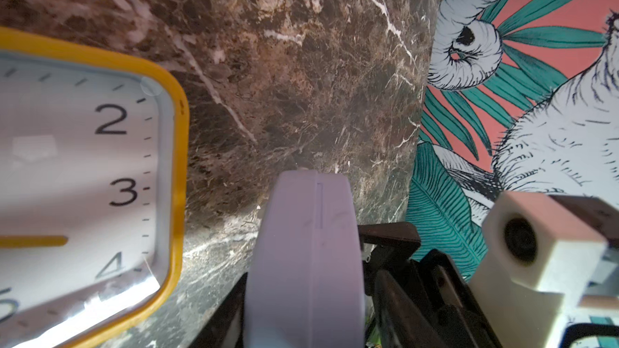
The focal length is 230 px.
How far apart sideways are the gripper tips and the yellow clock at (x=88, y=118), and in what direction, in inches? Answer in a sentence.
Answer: The side-to-side move that centers the gripper on the yellow clock at (x=88, y=118) is 3.1 inches left.
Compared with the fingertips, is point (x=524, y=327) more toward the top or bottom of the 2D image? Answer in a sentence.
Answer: Point (x=524, y=327) is closer to the bottom edge than the fingertips.
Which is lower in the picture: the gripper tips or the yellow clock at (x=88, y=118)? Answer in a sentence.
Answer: The gripper tips are lower in the picture.
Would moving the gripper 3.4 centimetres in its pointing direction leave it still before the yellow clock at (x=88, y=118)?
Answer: no
